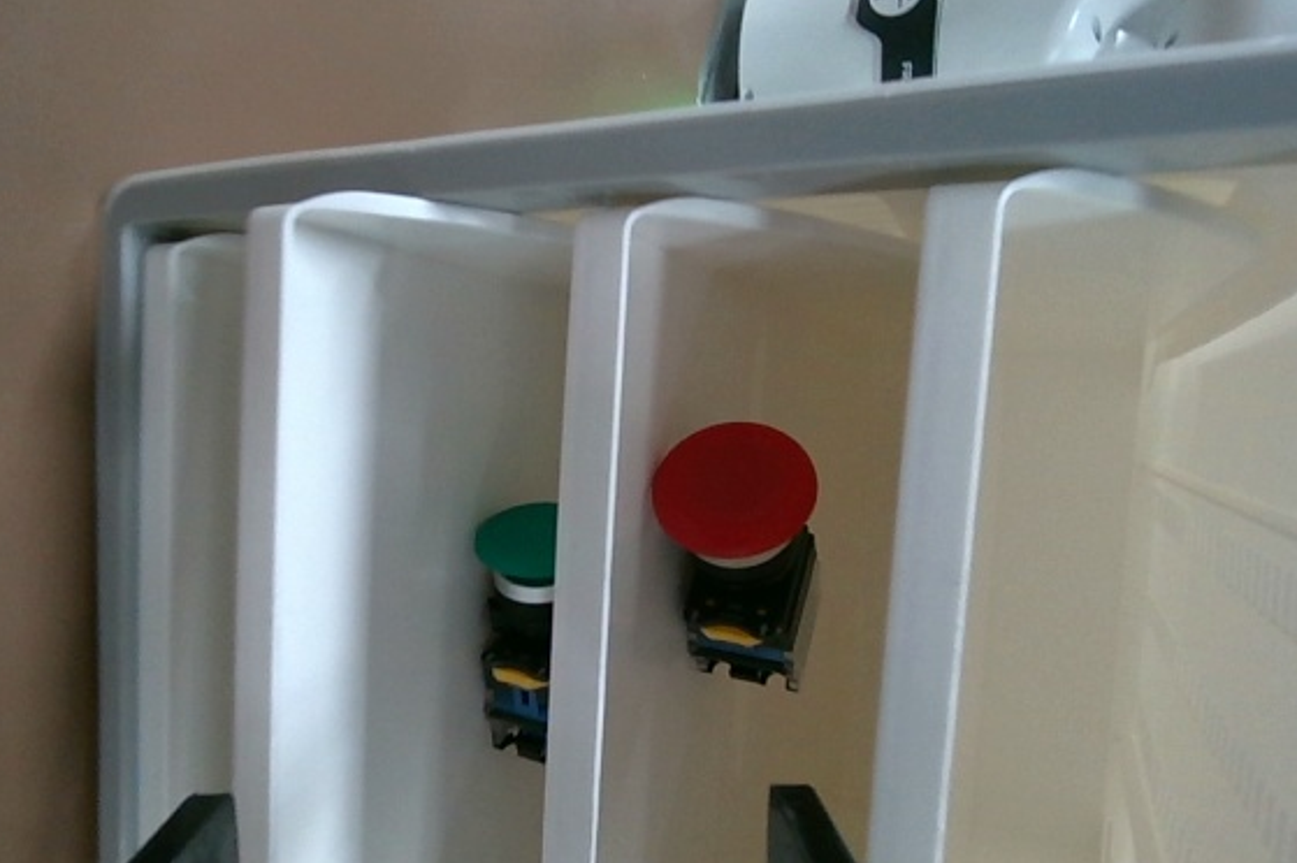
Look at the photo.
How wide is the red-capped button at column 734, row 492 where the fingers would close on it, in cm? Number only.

4

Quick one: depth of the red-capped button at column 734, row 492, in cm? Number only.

21

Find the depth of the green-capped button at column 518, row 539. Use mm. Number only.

264

